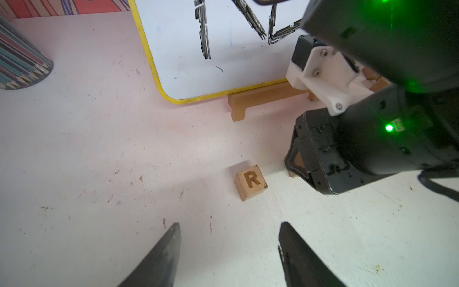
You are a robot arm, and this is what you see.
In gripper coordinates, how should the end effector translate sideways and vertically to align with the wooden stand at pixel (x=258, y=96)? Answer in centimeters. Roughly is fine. Shift 4 centimeters right and 4 centimeters up.
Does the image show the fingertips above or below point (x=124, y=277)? In the image, the fingertips are above point (x=124, y=277).
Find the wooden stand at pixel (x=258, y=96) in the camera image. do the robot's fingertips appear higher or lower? The robot's fingertips are lower in the camera image.
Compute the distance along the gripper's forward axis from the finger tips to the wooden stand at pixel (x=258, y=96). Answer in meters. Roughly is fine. Close to 0.16 meters.
